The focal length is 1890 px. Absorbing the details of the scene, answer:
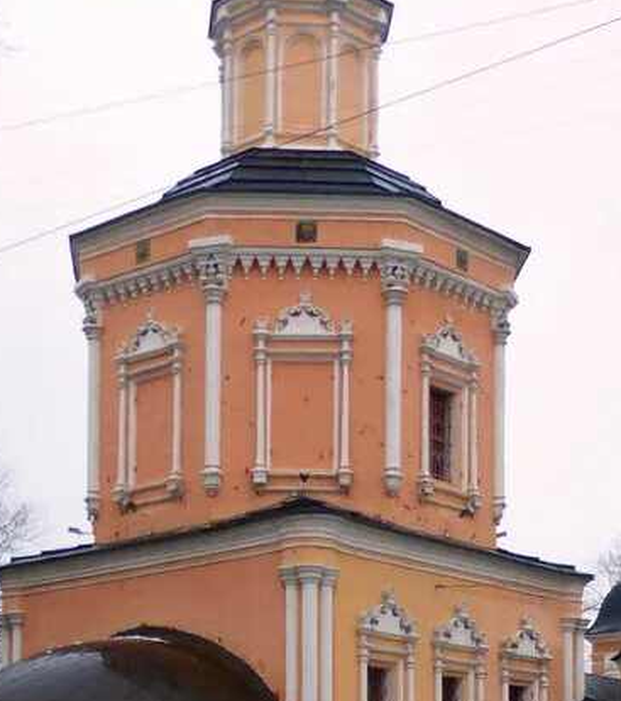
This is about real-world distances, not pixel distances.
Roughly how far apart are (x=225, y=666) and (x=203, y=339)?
5024 millimetres

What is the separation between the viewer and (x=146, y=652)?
2453 cm

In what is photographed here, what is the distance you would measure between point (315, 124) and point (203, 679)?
9631 millimetres

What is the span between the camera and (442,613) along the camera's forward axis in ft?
89.0

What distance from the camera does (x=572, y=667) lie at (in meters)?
29.5

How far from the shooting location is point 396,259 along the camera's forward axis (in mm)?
27702

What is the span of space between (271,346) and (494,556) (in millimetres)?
4575

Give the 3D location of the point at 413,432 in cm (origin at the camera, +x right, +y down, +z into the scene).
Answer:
(151, 120, 2775)

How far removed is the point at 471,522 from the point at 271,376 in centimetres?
386

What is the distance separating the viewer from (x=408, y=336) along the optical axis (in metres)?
27.9

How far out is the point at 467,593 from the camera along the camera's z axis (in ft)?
90.8

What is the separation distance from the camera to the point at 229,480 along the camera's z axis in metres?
27.0

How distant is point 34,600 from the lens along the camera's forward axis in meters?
28.9

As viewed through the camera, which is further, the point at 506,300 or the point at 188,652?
the point at 506,300

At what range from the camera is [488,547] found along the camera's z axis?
28344mm

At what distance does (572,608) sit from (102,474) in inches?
301

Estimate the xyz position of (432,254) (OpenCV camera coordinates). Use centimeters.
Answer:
(182, -142, 2838)

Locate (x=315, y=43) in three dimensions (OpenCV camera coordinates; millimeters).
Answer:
(94, -4792, 30171)

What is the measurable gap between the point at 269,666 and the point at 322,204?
687 centimetres
